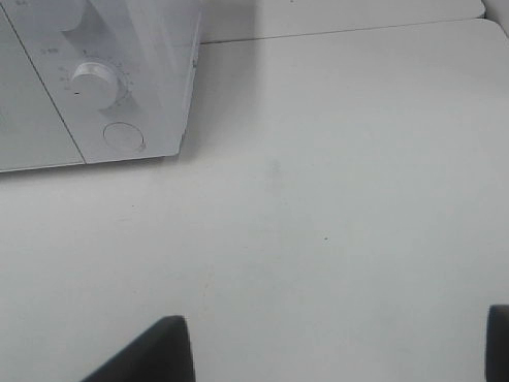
So how far away from us is the microwave seen at column 92, row 76 in this picture? A rough figure will do.
Answer: 43 cm.
Compared with the jaws, is the microwave seen at column 92, row 76 on the left or the right?
Answer: Left.
My hand camera: how far up or down to the microwave seen at column 92, row 76 from my aim? A rough figure will do.
Answer: Up by 2 cm.
